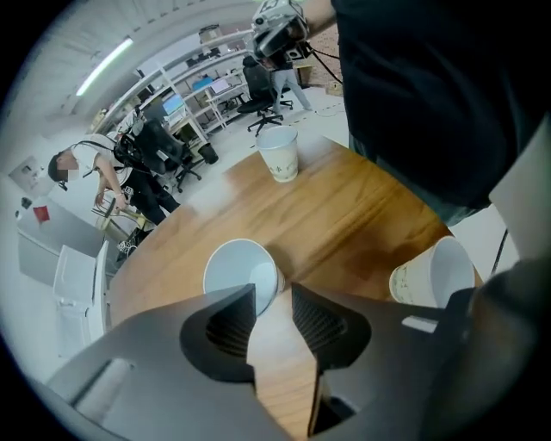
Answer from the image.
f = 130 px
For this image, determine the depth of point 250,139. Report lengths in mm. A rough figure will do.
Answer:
1833
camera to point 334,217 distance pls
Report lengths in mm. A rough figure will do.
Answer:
197
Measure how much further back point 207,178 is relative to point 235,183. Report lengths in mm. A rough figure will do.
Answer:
1364
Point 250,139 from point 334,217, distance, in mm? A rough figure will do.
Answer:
2104
